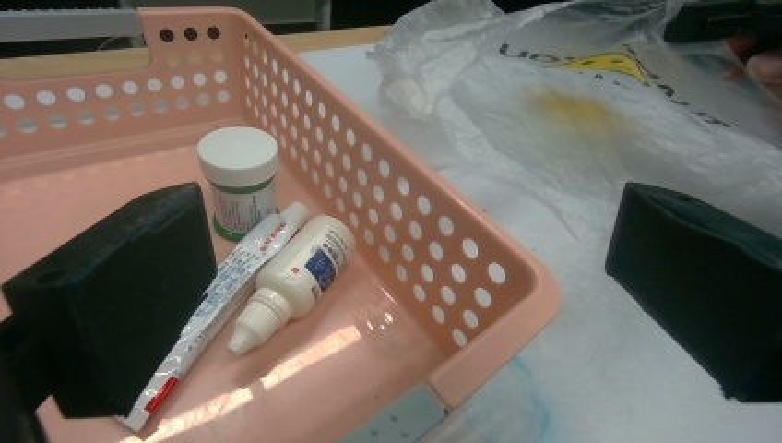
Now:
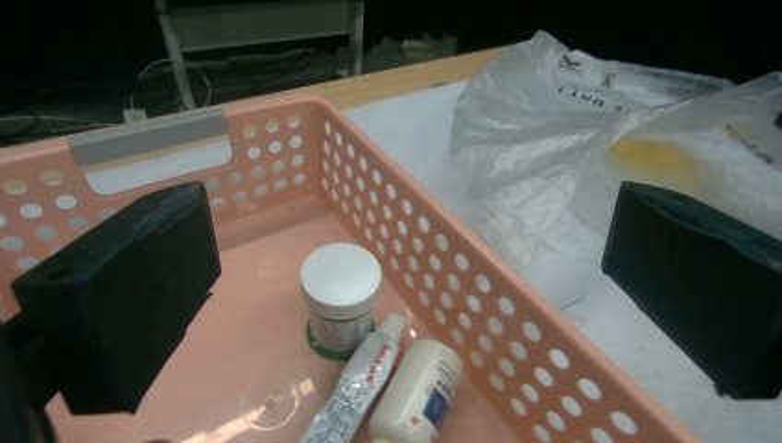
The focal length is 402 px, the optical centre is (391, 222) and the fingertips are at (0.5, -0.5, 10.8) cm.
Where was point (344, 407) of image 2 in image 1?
[234, 268]
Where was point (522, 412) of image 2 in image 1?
[404, 277]
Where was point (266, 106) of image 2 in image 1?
[184, 12]
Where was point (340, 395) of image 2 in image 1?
[232, 259]
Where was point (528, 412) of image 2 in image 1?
[408, 275]
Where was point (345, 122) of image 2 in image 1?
[262, 32]
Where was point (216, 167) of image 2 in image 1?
[133, 69]
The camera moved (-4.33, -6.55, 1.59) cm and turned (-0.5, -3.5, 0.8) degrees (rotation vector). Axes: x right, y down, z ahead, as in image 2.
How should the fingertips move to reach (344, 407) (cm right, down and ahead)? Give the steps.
In image 1: (234, 268)
Lens distortion: small
Without the rotation = (234, 268) rotated by (0.5, 3.5, -0.8) degrees = (262, 265)
Parallax in y = 265 - 407 = -142 px
Pixels from centre = 265 - 222 = 43 px
Depth = (focal length · move down - pixels from centre · move ahead) / parallax = (402 · (-6.55) - 43 · 1.59) / (-142) = (-2633.1 - 68.37) / (-142) = -2701.47 / (-142) = 19.0 cm
Right of the camera = (x - centre x) · depth / focal length = (344 - 391) · 19.0 / 402 = -2.2 cm
Down from the camera = (y - centre y) · depth / focal length = (407 - 222) · 19.0 / 402 = 8.7 cm
Offset = (right, down, depth) - fingertips = (-2.2, 8.7, 19.0) - (0.5, -0.5, 10.8) = (-2.7, 9.2, 8.2) cm
Between the fingers? no
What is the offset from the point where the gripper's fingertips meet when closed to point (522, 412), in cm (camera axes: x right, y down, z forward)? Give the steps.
In image 1: (404, 277)
Lens distortion: small
Without the rotation = (404, 277) rotated by (0.5, 3.5, -0.8) degrees = (429, 273)
Parallax in y = 273 - 412 = -139 px
Pixels from centre = 273 - 222 = 51 px
Depth = (focal length · move down - pixels from centre · move ahead) / parallax = (402 · (-6.55) - 51 · 1.59) / (-139) = (-2633.1 - 81.09) / (-139) = -2714.19 / (-139) = 19.5 cm
Right of the camera = (x - centre x) · depth / focal length = (522 - 391) · 19.5 / 402 = 6.4 cm
Down from the camera = (y - centre y) · depth / focal length = (412 - 222) · 19.5 / 402 = 9.2 cm
Offset = (right, down, depth) - fingertips = (6.4, 9.2, 19.5) - (0.5, -0.5, 10.8) = (5.9, 9.7, 8.7) cm
Between the fingers? no
